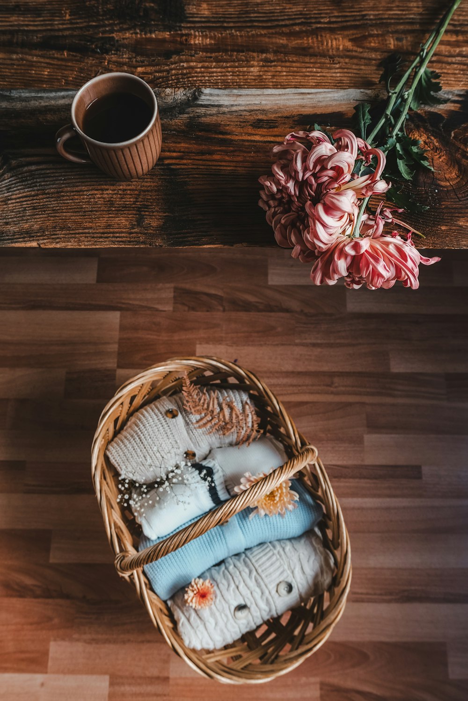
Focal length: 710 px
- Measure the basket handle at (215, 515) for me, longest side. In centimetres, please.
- It's 26.8 centimetres long.
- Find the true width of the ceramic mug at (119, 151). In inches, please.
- The ceramic mug at (119, 151): about 4.5 inches.
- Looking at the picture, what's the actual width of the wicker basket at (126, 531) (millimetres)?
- Approximately 300 millimetres.
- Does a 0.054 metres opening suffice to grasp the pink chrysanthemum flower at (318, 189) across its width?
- No
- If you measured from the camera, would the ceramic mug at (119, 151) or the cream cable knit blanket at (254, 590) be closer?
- The ceramic mug is nearer.
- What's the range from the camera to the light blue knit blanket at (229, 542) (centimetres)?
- Roughly 93.8 centimetres.
